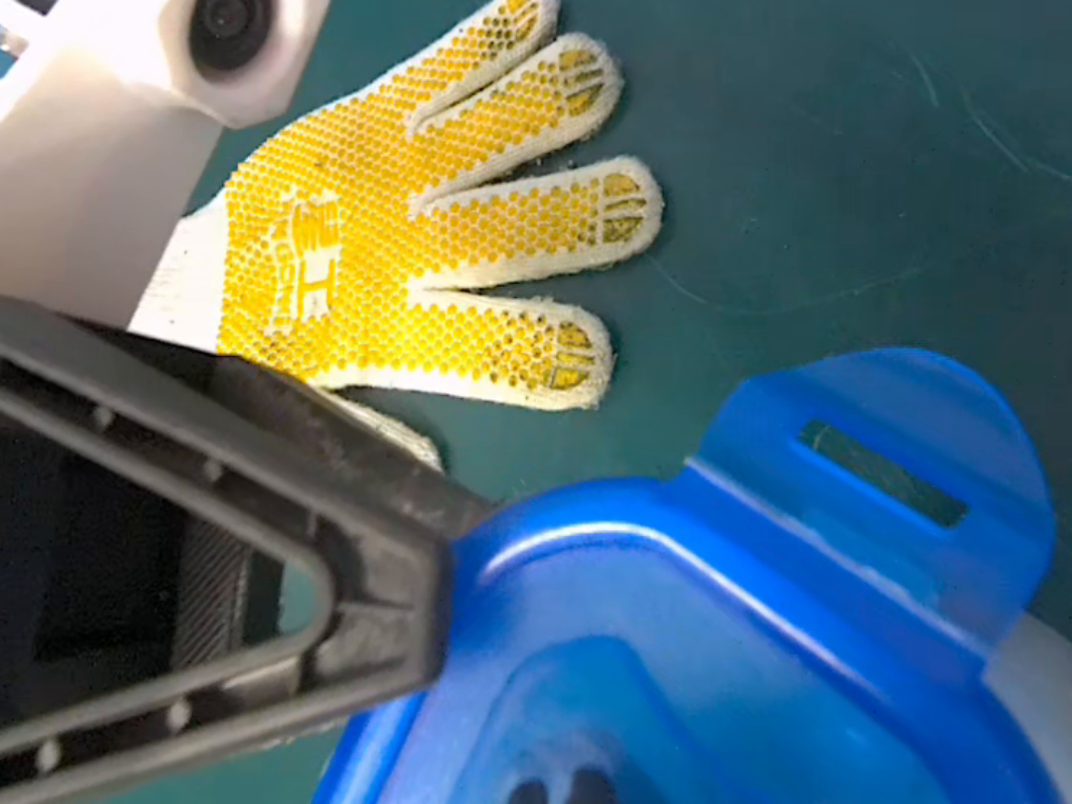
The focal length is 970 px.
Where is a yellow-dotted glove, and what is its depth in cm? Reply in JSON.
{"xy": [350, 244], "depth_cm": 34.0}
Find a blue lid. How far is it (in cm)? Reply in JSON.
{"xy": [725, 633], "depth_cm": 9.5}
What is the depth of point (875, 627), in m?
0.089
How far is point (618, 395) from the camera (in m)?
0.275
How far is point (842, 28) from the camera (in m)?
0.263
